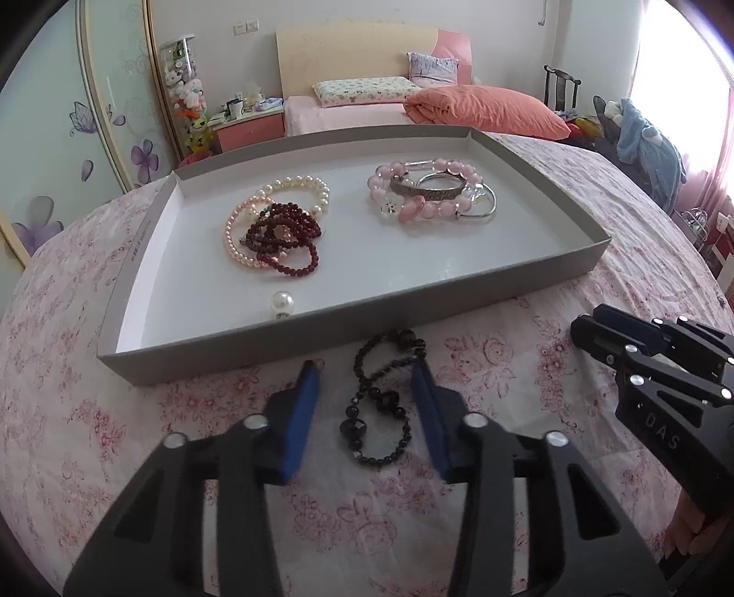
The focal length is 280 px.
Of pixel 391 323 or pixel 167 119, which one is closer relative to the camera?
pixel 391 323

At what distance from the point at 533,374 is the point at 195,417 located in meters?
0.170

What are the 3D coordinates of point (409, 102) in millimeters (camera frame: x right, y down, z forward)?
(225, -1020, 1190)

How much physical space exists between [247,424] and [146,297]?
0.140 meters

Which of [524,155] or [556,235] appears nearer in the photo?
[556,235]

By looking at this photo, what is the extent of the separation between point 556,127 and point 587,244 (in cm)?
127.3

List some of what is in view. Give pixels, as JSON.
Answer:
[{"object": "black bead string", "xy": [379, 404]}]

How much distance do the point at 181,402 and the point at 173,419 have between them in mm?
11

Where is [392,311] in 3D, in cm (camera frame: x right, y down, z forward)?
(1.1, 0.5, 12.0)

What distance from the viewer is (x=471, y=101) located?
873 millimetres

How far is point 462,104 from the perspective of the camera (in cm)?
86.7

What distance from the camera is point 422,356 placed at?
12.5 centimetres

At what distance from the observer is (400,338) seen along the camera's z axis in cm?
13.1

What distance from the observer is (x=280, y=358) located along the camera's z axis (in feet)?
0.420

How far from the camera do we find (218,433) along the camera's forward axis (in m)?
0.106

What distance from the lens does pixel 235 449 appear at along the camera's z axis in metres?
0.063

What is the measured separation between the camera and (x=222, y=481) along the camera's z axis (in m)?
0.052

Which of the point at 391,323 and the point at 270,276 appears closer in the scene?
the point at 391,323
